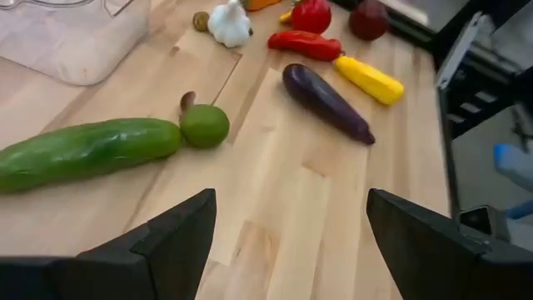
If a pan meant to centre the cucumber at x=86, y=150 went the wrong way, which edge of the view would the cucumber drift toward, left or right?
Left.

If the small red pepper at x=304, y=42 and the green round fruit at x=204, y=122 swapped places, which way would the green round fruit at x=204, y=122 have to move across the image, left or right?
Right.

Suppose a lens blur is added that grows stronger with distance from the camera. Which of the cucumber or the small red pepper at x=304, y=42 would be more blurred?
The small red pepper.

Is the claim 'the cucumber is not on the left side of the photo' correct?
No.

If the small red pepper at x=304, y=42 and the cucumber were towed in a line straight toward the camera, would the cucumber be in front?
Yes.

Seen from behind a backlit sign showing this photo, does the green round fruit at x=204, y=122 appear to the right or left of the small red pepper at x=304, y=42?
Right.

